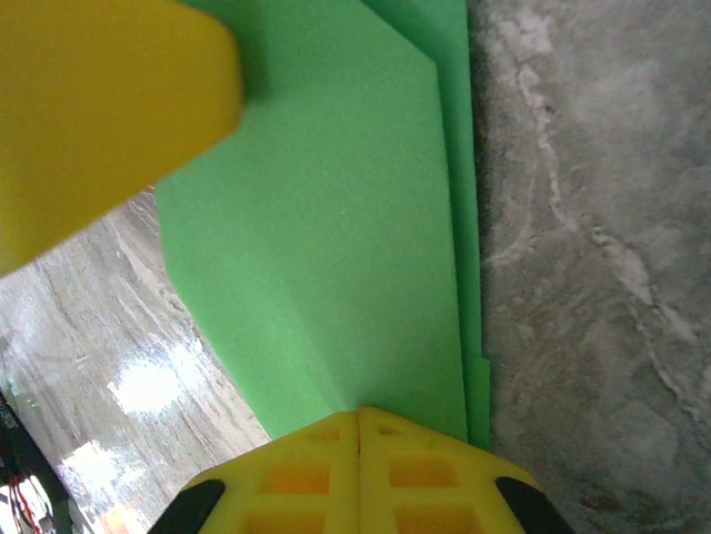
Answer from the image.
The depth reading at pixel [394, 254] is 7.4 centimeters.
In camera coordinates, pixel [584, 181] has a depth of 5.7 centimeters.
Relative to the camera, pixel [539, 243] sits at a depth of 6.2 centimeters.
